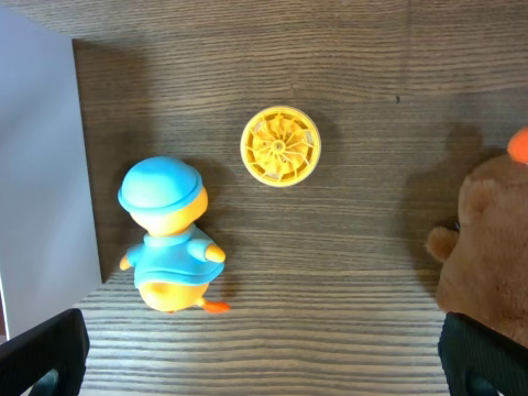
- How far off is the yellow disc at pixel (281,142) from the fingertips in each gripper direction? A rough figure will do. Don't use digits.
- one centimetre to the right; one centimetre up; fifteen centimetres forward
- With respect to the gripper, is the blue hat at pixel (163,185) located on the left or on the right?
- left
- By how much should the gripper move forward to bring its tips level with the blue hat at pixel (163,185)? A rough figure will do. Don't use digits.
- thirteen centimetres
